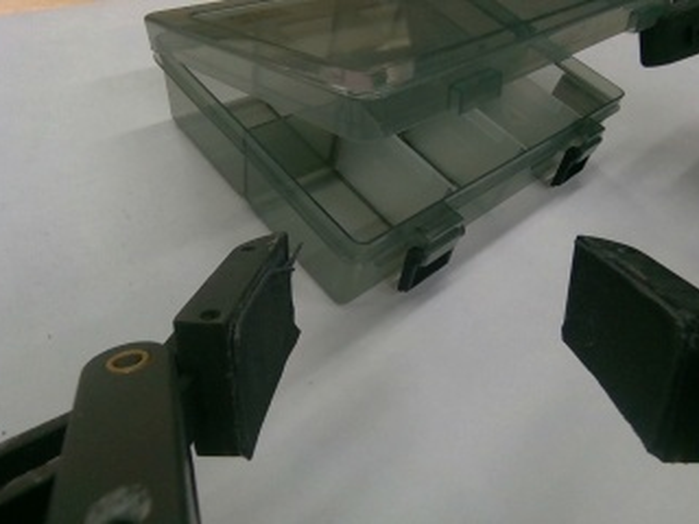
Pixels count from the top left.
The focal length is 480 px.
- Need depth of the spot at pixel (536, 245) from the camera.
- Around 223 millimetres.
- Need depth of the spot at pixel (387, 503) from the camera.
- Around 145 millimetres.
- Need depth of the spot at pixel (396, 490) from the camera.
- Around 147 millimetres.
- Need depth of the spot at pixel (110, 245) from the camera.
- Around 184 millimetres.
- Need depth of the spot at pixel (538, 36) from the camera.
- Around 159 millimetres.
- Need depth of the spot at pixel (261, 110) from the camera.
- Around 183 millimetres.
